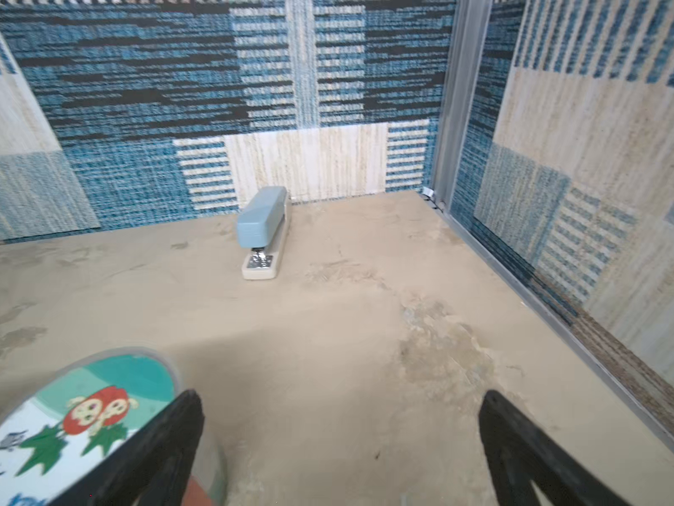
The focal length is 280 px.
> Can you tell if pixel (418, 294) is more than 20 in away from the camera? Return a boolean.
false
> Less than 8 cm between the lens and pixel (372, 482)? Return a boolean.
false
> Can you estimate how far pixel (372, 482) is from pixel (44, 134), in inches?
Roughly 21.1 in in a straight line.
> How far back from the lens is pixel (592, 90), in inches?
9.8 in, roughly.
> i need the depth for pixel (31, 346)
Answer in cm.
Pixel (31, 346) sits about 26.7 cm away.
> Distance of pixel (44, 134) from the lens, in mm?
About 380 mm.
